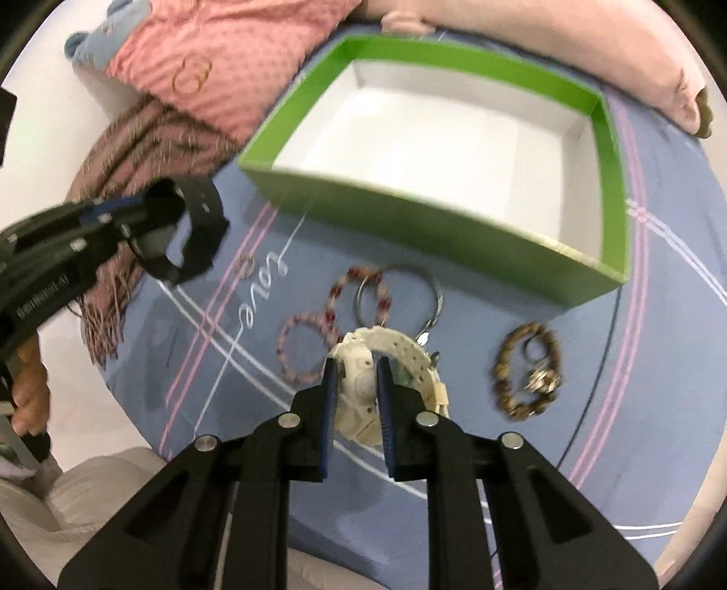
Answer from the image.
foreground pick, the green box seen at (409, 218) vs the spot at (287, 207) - the green box seen at (409, 218)
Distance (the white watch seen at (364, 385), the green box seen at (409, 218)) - 10.5 cm
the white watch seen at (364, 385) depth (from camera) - 12.1 cm
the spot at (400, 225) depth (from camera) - 18.3 cm
